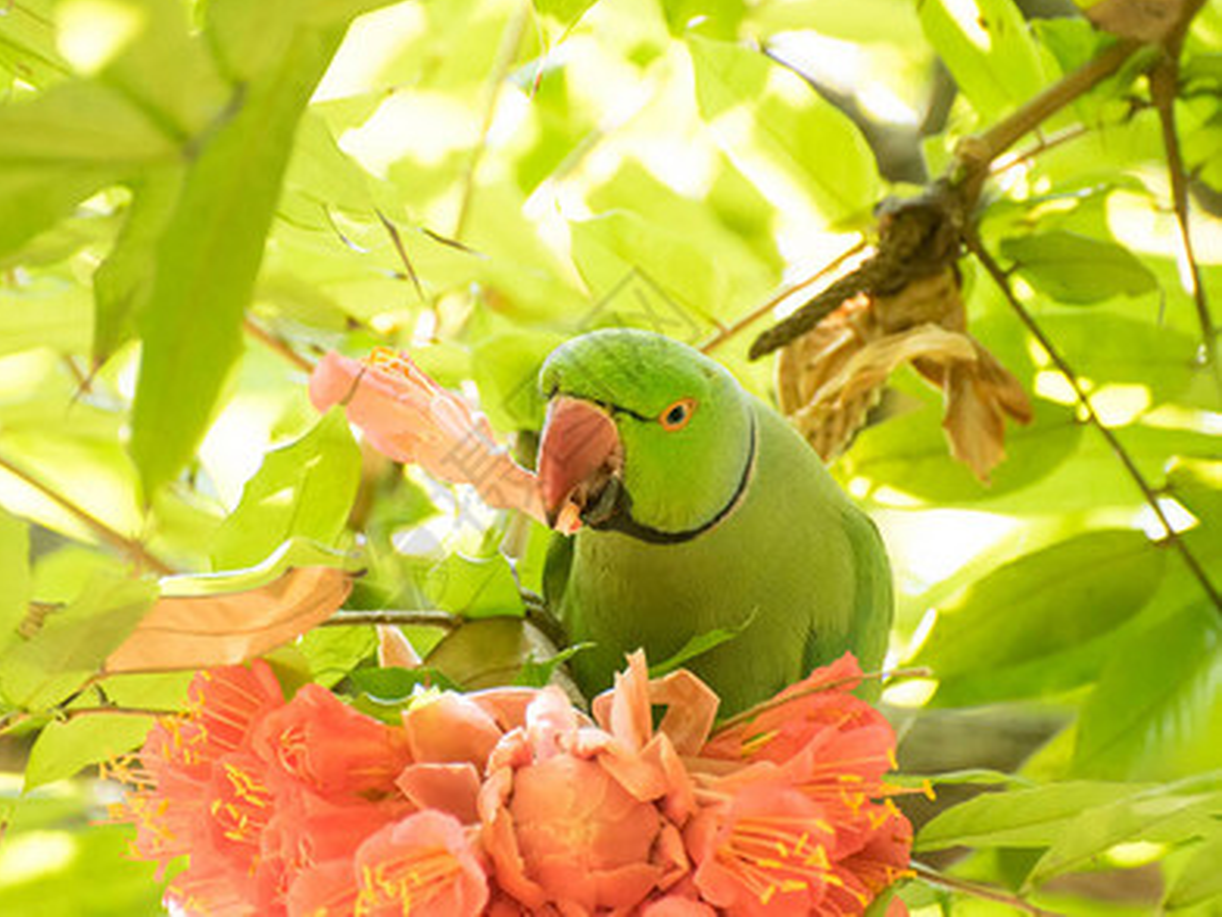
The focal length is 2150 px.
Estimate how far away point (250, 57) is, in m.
0.333
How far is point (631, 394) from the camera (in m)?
0.485
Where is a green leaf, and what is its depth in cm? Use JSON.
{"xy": [213, 263], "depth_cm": 32.5}
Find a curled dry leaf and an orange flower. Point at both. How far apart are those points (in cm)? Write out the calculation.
Curled dry leaf: at (232, 622), depth ≈ 41.9 cm
Orange flower: at (422, 425), depth ≈ 45.7 cm
Difference in the image plane ≈ 5.2 cm
Depth difference = 45.7 - 41.9 = 3.8 cm
Distance = √(difference in the image plane² + depth difference²) = √(5.2² + 3.8²) = 6.4 cm
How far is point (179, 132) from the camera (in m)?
0.331
